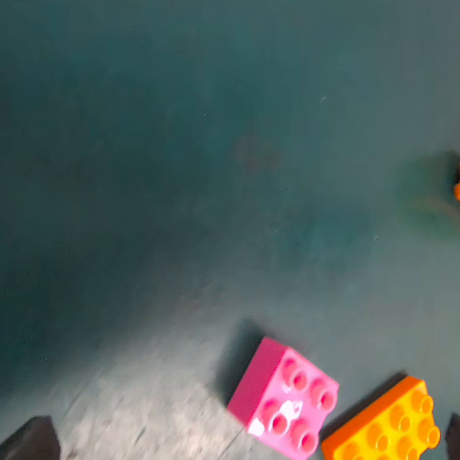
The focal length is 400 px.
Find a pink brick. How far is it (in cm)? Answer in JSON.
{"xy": [283, 401], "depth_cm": 15.2}
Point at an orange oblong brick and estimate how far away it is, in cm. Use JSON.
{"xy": [379, 443], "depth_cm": 18.3}
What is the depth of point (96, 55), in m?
0.14
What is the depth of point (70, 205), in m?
0.13
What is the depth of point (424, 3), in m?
0.23
